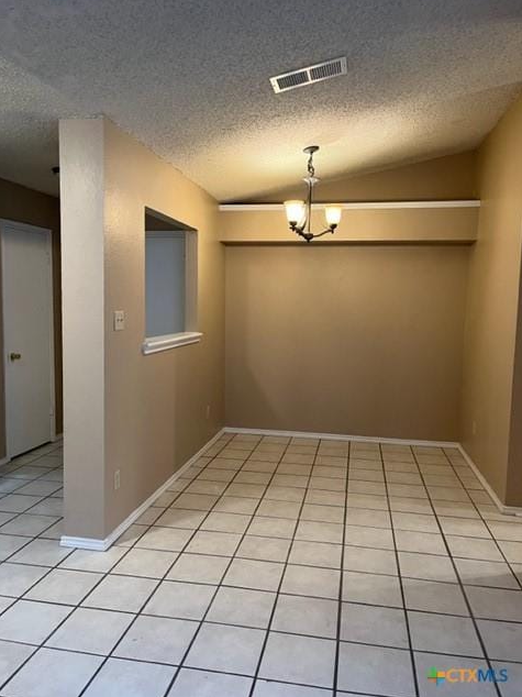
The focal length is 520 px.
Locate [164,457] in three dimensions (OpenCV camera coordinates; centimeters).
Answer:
(-70, 80, 376)

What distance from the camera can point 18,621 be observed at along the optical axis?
220cm

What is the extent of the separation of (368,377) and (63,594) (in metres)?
3.50

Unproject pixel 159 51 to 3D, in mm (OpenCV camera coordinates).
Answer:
(-431, -1268, 2201)

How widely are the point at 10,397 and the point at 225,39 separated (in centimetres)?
333

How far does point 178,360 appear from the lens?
402cm

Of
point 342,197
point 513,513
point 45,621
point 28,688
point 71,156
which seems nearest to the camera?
point 28,688

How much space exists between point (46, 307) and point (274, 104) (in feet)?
9.60

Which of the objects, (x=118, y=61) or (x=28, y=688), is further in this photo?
(x=118, y=61)

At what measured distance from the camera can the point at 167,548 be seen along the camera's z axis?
114 inches

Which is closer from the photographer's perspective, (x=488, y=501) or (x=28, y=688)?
(x=28, y=688)

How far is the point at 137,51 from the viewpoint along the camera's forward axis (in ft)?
7.14

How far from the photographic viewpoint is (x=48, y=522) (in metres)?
3.18

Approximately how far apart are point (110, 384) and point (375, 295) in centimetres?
303

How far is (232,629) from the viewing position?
2180 millimetres

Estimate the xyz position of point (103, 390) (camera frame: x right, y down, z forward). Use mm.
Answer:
(-857, 231, 2814)

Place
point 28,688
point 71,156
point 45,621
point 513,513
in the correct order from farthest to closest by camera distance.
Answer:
point 513,513, point 71,156, point 45,621, point 28,688

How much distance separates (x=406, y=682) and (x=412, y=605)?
526 millimetres

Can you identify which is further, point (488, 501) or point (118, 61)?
point (488, 501)

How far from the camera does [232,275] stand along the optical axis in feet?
17.5

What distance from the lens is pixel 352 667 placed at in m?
1.97

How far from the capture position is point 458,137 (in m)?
4.25

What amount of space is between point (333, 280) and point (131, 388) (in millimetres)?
2658
